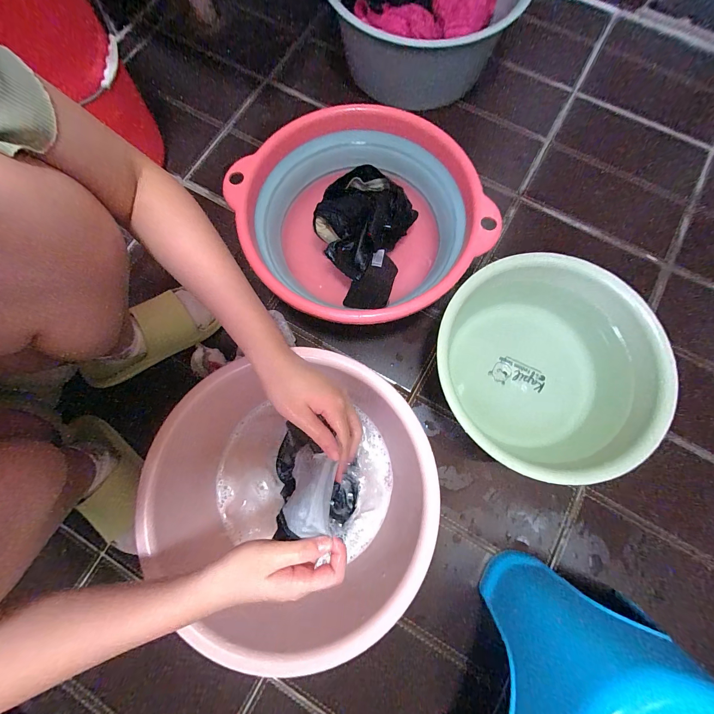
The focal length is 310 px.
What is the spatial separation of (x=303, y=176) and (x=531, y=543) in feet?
2.300

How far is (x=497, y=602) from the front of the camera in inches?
16.99

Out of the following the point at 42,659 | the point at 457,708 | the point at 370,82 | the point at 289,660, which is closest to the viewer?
the point at 42,659

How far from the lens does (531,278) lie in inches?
18.15

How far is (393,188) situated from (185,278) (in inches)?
14.40

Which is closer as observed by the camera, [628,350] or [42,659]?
[42,659]

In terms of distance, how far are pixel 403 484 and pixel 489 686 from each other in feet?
0.924

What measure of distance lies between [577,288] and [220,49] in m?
0.967

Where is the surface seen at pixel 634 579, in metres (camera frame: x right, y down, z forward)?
(0.425, 0.340, 0.467)

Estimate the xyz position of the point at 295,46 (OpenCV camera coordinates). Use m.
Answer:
(-0.140, -0.710, 0.697)

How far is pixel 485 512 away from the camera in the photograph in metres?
0.489

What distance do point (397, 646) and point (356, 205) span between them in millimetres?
669

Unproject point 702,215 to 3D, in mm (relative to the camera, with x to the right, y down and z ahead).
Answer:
(674, -277, 595)

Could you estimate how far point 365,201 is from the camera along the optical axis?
0.491 meters

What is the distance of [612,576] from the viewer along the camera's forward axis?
0.469 meters

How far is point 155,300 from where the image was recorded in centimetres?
51.2

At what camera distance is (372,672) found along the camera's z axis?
1.441 ft

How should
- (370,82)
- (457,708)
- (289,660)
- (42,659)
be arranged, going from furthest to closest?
(370,82)
(457,708)
(289,660)
(42,659)

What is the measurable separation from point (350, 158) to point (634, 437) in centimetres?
60.1

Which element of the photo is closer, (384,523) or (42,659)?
(42,659)

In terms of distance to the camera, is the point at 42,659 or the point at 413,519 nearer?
the point at 42,659

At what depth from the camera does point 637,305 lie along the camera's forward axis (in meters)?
0.426

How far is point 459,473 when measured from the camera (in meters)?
0.500
